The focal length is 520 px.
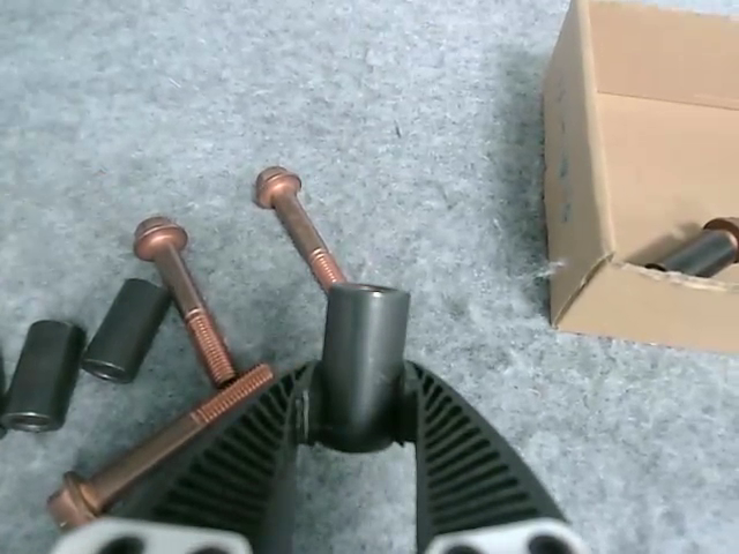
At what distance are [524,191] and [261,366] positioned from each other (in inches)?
5.64

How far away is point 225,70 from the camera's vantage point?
0.28 m

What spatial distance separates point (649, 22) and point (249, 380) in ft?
0.79

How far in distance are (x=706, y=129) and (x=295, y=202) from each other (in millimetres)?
216

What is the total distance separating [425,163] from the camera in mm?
249

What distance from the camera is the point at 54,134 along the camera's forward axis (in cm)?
24.5

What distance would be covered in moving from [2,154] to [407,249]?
0.19m

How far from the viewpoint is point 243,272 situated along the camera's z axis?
20.9 cm

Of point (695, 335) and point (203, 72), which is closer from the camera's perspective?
point (695, 335)

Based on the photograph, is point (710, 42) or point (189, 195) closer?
point (189, 195)

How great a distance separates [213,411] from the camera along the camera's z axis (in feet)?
0.56

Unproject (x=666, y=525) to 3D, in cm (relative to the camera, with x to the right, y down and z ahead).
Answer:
(9.1, 7.9, 16.6)

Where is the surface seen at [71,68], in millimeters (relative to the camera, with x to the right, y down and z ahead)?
(-162, -109, 271)

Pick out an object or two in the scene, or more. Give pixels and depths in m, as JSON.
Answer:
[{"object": "black sleeve", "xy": [364, 347], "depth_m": 0.123}]

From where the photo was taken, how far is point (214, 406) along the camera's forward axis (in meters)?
0.17

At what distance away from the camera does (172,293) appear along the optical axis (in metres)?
0.19

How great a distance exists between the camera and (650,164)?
255 millimetres

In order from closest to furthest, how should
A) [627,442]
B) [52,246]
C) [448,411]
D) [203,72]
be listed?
[448,411] → [627,442] → [52,246] → [203,72]
